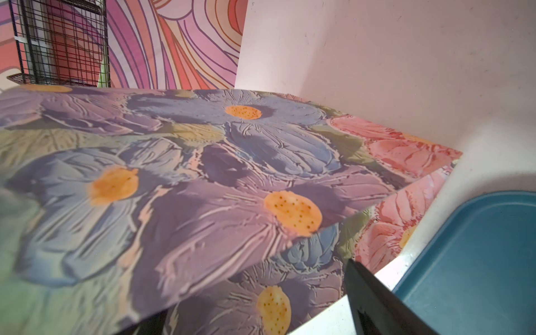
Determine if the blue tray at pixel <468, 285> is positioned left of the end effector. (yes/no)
no

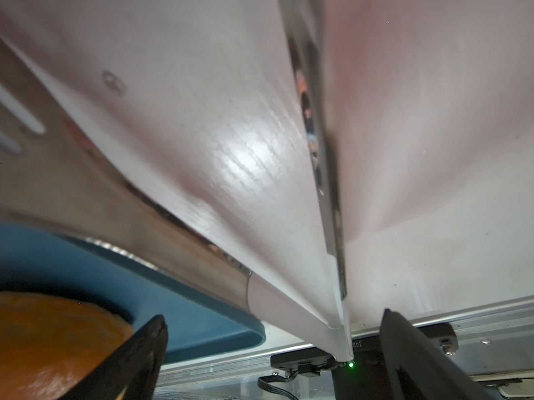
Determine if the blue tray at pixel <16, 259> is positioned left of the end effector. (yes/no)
yes

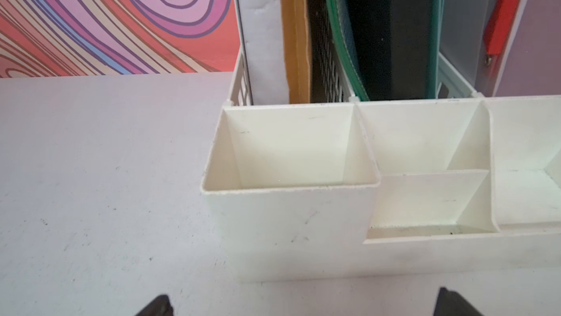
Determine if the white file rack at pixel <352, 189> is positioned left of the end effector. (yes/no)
no

